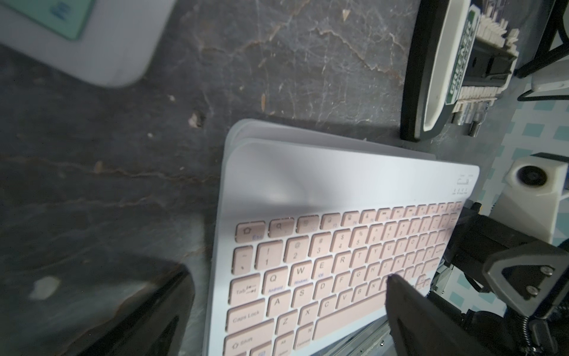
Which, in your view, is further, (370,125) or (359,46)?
(370,125)

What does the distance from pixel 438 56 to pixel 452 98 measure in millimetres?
60

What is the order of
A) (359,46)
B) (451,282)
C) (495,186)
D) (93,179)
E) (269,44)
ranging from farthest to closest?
(451,282) > (495,186) > (359,46) > (269,44) > (93,179)

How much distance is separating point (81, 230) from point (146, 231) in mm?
18

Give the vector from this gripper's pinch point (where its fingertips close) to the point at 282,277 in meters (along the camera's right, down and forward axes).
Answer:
(-0.002, 0.005, 0.017)

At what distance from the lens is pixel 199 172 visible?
0.084m

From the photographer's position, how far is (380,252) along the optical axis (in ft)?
0.514

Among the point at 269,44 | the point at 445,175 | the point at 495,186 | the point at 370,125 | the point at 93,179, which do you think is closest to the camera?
the point at 93,179

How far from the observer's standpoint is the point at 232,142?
0.084m

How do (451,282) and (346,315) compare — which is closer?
(346,315)

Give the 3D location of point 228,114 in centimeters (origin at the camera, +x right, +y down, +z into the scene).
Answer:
(-2.4, -2.3, 8.4)

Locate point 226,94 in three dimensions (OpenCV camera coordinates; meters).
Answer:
(-0.025, -0.030, 0.081)

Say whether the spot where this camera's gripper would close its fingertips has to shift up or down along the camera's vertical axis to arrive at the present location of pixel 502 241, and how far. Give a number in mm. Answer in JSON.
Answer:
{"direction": "down", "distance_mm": 22}

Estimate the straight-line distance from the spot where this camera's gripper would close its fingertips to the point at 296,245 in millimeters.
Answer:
21

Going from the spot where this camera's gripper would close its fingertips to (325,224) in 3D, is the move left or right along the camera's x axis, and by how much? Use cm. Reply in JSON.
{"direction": "right", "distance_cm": 2.3}

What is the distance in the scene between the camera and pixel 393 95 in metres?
0.154

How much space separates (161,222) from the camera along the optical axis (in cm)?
8.0

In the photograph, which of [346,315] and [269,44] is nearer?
[269,44]

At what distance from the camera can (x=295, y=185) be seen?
98 millimetres

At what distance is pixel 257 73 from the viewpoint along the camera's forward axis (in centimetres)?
8.6

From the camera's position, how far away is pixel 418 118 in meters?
0.163

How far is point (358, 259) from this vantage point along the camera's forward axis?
0.473ft

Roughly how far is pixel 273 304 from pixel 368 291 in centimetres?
9.3

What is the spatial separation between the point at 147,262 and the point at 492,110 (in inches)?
20.51

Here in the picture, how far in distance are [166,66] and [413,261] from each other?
9.11 inches

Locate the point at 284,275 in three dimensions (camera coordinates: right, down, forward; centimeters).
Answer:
(-0.1, 5.4, 11.3)

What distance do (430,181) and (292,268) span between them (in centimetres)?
13.0
